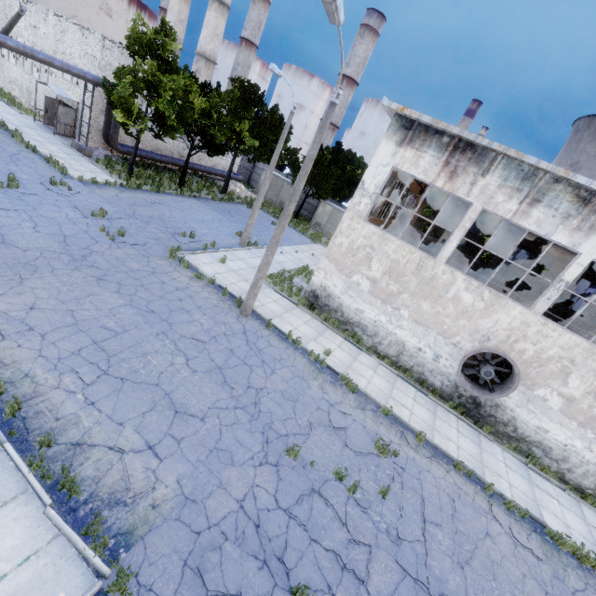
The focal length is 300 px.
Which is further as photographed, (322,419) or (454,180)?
(454,180)

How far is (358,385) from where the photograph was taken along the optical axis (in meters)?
12.2

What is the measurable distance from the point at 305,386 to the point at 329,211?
90.5 ft

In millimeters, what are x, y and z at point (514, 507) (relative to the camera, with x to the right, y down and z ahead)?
(6965, 6755, 9586)

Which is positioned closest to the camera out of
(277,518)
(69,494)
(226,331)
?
(69,494)

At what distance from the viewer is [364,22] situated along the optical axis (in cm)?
7169

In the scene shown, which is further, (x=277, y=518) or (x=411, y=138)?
(x=411, y=138)

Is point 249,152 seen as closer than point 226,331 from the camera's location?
No

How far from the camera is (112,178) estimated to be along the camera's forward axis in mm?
20766

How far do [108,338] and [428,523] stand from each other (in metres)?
10.3

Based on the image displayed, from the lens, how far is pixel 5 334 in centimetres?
748

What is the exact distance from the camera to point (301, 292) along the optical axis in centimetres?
1775

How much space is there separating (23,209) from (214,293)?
8.73 m

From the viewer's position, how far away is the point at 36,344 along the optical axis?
7.63 metres

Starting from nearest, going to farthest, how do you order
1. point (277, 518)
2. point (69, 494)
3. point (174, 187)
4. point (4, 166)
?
point (69, 494) → point (277, 518) → point (4, 166) → point (174, 187)

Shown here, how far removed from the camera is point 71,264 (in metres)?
10.9

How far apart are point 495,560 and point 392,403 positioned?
515 centimetres

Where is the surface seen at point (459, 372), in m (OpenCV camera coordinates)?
(6.99, 3.24, 12.90)

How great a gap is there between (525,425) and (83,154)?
3189cm

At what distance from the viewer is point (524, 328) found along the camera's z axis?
12086 mm

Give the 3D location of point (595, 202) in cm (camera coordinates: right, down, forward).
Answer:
(1042, -334, 1044)

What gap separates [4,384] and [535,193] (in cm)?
1698

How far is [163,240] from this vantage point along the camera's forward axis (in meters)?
15.8
